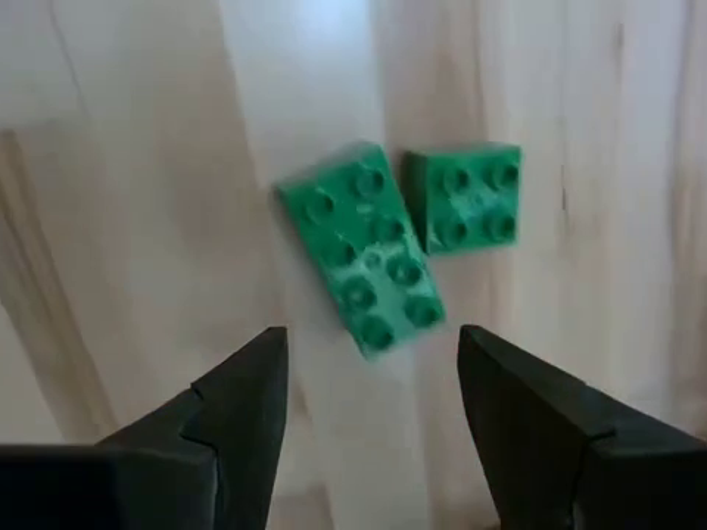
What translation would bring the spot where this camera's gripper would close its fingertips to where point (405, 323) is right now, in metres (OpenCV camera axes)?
(0.013, 0.000, 0.050)

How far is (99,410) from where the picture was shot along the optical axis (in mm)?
166

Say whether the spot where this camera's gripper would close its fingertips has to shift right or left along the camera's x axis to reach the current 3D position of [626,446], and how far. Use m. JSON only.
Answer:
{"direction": "right", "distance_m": 0.028}

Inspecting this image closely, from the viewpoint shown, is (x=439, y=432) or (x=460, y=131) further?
(x=439, y=432)

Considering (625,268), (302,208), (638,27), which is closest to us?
(302,208)

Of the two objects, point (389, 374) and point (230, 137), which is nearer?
point (230, 137)

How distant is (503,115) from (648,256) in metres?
0.091

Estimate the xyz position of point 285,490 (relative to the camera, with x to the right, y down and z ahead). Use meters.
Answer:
(-0.029, 0.095, 0.197)

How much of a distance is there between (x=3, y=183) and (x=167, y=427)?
4.61 inches

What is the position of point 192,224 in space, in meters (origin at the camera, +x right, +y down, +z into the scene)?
(-0.052, -0.013, 0.152)

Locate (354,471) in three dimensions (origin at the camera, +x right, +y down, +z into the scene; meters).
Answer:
(0.000, 0.088, 0.202)

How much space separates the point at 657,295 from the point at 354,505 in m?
0.158

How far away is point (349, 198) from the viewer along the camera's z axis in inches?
5.66

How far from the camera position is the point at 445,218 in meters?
0.154

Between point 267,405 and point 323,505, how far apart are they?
14.4 centimetres

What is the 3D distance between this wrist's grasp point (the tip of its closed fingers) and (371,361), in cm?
7.8

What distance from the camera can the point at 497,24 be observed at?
15.4cm

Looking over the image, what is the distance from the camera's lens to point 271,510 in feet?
0.652

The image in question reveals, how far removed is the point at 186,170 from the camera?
0.146 m

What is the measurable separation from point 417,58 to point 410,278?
70 millimetres

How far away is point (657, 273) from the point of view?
0.665ft

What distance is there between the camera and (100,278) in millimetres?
151

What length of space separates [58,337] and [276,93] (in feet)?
0.355

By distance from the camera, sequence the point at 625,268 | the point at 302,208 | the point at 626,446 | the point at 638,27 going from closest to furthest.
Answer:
the point at 626,446
the point at 302,208
the point at 638,27
the point at 625,268

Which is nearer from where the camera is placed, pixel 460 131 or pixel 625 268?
pixel 460 131

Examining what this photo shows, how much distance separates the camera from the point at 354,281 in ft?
0.497

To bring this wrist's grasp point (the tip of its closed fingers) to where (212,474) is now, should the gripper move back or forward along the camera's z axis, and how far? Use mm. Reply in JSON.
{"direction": "back", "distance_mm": 50}
